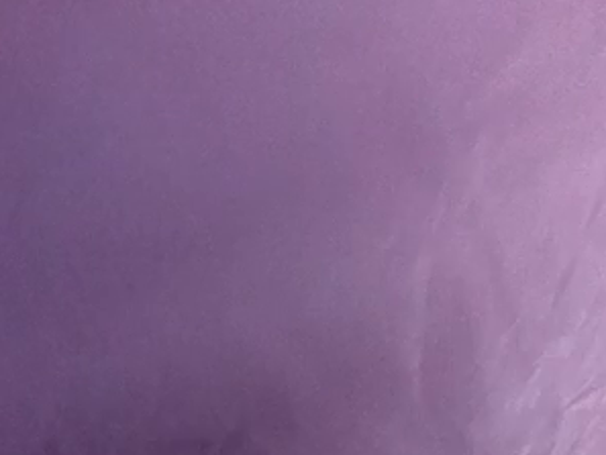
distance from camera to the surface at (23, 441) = 10.7 centimetres.
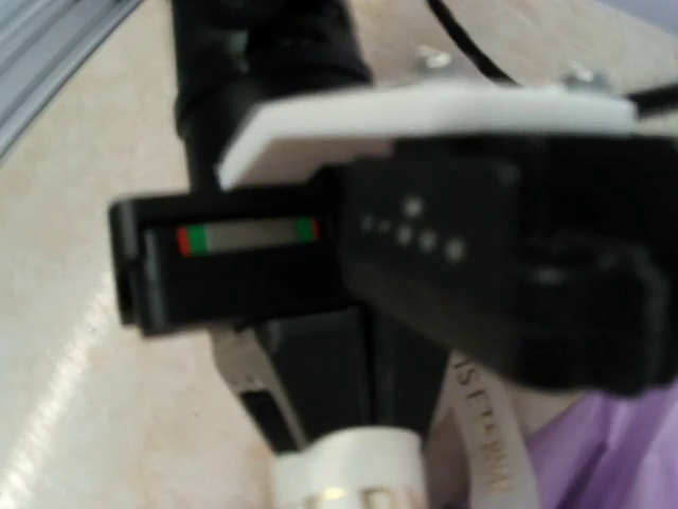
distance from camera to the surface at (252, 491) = 21.4 centimetres.
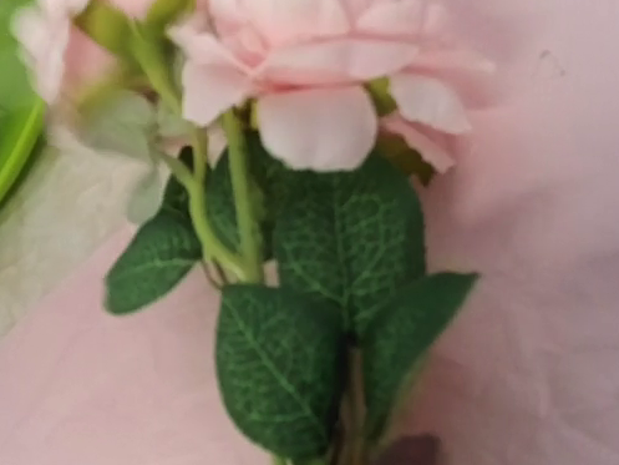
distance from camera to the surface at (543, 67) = 15.7 centimetres.
